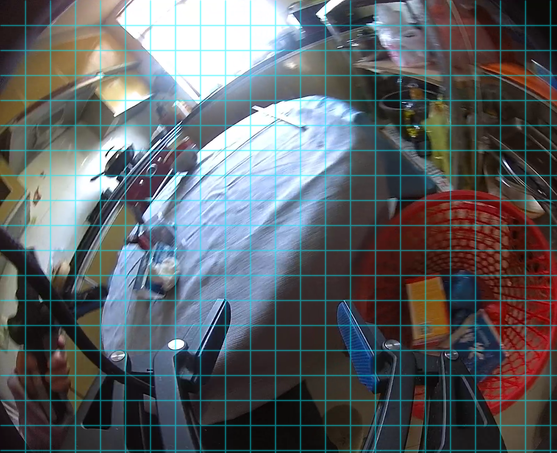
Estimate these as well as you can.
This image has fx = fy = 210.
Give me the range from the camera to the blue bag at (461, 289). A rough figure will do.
0.19 meters
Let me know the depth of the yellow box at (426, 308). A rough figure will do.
0.20 meters
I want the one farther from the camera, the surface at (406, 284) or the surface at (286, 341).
the surface at (406, 284)
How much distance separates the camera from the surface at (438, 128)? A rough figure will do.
0.43 meters
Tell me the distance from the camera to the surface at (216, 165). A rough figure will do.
0.50 meters
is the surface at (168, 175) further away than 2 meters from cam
no
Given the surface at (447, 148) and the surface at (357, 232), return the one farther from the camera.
the surface at (447, 148)
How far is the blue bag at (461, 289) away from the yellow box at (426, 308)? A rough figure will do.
0.06 meters
